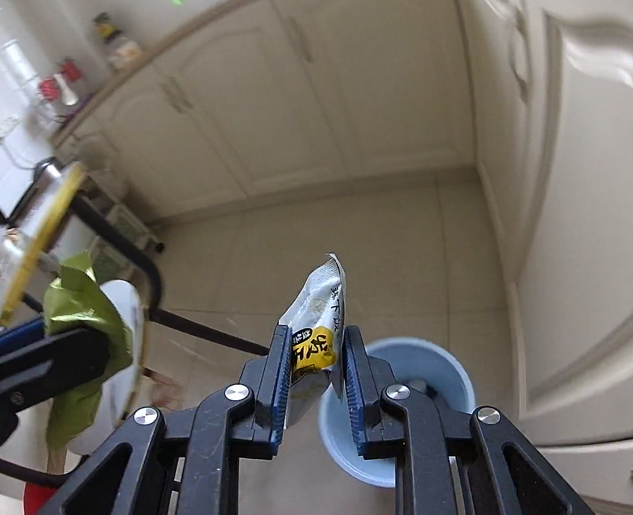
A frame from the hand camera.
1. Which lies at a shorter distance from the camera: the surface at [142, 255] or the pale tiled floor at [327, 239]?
the surface at [142, 255]
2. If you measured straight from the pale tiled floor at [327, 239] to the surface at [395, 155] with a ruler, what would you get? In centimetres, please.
approx. 35.3 cm
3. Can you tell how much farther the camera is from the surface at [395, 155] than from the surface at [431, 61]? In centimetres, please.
approx. 29.0 cm
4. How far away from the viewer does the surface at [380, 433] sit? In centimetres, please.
approx. 6.8 cm
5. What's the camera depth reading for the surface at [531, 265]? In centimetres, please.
approx. 41.6 cm
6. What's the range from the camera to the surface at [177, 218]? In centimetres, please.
approx. 133.8 cm
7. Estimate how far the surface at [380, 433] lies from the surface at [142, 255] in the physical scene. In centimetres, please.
approx. 46.5 cm
